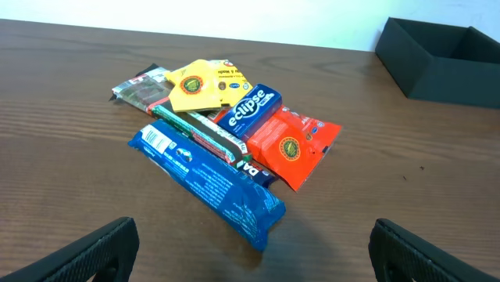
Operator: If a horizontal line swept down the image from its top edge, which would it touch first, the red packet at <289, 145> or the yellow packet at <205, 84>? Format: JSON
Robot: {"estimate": "the yellow packet"}
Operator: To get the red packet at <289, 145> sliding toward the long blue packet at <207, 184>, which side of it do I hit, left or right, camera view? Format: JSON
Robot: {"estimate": "right"}
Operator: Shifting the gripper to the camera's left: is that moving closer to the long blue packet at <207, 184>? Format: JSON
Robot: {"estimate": "yes"}
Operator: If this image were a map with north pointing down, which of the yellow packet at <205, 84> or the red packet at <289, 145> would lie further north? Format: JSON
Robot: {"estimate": "the red packet"}
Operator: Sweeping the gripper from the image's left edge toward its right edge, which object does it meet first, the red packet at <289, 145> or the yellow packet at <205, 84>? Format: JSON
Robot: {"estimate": "the yellow packet"}
